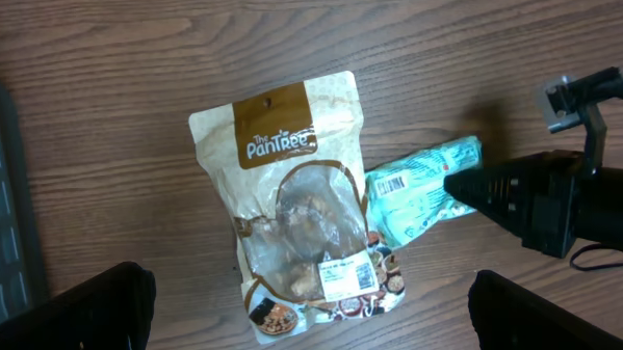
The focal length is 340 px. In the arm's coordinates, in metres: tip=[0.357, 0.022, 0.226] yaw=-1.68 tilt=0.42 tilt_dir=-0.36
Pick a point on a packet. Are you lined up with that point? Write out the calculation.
Packet: at (418, 188)
Spot straight below the gripper: (283, 190)
Offset right in the picture ~ 0.127 m
Offset up in the picture ~ 0.001 m
Picture right, in the arm's axes = (cos(yaw), sin(yaw)) = (cos(-1.68), sin(-1.68)) = (-0.109, -0.994)
Picture up, in the arm's axes = (-sin(yaw), cos(yaw)) = (0.994, -0.109)
Move = offset right * picture right + offset up * picture up = 0.127 * (-0.109, -0.994) + 0.001 * (0.994, -0.109) = (-0.013, -0.126) m
New position = tip + move = (0.357, 0.022) + (-0.013, -0.126) = (0.344, -0.104) m
Distance to move = sqrt((-0.013)**2 + (-0.126)**2) = 0.127 m
Lined up (within 0.02 m)? 0.127 >= 0.02, so no
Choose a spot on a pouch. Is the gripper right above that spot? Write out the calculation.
Pouch: at (300, 205)
Spot straight below the gripper: (283, 190)
Offset right in the picture ~ 0.015 m
Offset up in the picture ~ -0.013 m
Picture right, in the arm's axes = (cos(yaw), sin(yaw)) = (cos(-1.68), sin(-1.68)) = (-0.109, -0.994)
Picture up, in the arm's axes = (-sin(yaw), cos(yaw)) = (0.994, -0.109)
Move = offset right * picture right + offset up * picture up = 0.015 * (-0.109, -0.994) + (-0.013) * (0.994, -0.109) = (-0.015, -0.013) m
New position = tip + move = (0.357, 0.022) + (-0.015, -0.013) = (0.342, 0.009) m
Distance to move = sqrt((-0.015)**2 + (-0.013)**2) = 0.01985 m
Lined up (within 0.02 m)? 0.01985 < 0.02, so yes
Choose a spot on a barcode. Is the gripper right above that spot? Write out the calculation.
Barcode: at (391, 185)
Spot straight below the gripper: (283, 190)
Offset right in the picture ~ 0.101 m
Offset up in the picture ~ 0.003 m
Picture right, in the arm's axes = (cos(yaw), sin(yaw)) = (cos(-1.68), sin(-1.68)) = (-0.109, -0.994)
Picture up, in the arm's axes = (-sin(yaw), cos(yaw)) = (0.994, -0.109)
Move = offset right * picture right + offset up * picture up = 0.101 * (-0.109, -0.994) + 0.003 * (0.994, -0.109) = (-0.008, -0.101) m
New position = tip + move = (0.357, 0.022) + (-0.008, -0.101) = (0.349, -0.079) m
Distance to move = sqrt((-0.008)**2 + (-0.101)**2) = 0.101 m
Lined up (within 0.02 m)? 0.101 >= 0.02, so no
